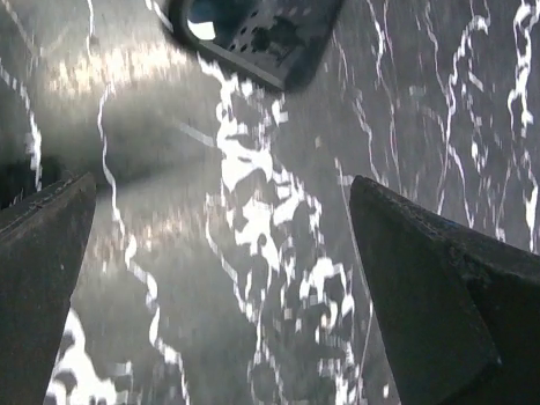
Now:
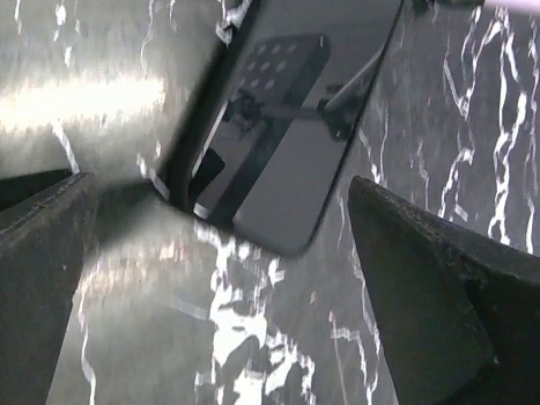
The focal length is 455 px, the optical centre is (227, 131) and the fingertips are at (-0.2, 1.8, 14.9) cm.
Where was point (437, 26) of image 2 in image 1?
out of view
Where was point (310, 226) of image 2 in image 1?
[309, 67]
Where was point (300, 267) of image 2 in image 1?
[303, 112]
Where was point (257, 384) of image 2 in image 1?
[265, 214]
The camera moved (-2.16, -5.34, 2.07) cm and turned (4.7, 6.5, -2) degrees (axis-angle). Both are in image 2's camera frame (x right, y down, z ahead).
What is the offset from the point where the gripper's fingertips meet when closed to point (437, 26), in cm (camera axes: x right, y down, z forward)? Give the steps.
In image 1: out of view, so can't triangulate
Estimated depth ≈ 25.6 cm
Right of the camera ≈ 12.0 cm
Down from the camera ≈ -6.0 cm
From the fingertips = (right, down, depth) - fingertips = (12.0, -6.0, 25.6) - (-0.2, 1.8, 14.9) = (12.2, -7.8, 10.7) cm
Between the fingers? no
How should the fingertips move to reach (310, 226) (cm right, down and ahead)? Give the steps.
In image 1: (309, 67)
Lens distortion: small
With the camera's turn undone = (309, 67) rotated by (-4.7, -6.5, 2) degrees = (258, 107)
Parallax in y = 107 - 226 = -119 px
Pixels from centre = 107 - 131 = -24 px
Depth = (focal length * move down - pixels from centre * move ahead) / parallax = (455 * (-5.34) - (-24) * 2.07) / (-119) = (-2429.7 - (-49.68)) / (-119) = -2380.02 / (-119) = 20.0 cm
Right of the camera = (x - centre x) * depth / focal length = (310 - 227) * 20.0 / 455 = 3.6 cm
Down from the camera = (y - centre y) * depth / focal length = (226 - 131) * 20.0 / 455 = 4.2 cm
From the fingertips = (right, down, depth) - fingertips = (3.6, 4.2, 20.0) - (-0.2, 1.8, 14.9) = (3.8, 2.4, 5.1) cm
Between the fingers? no
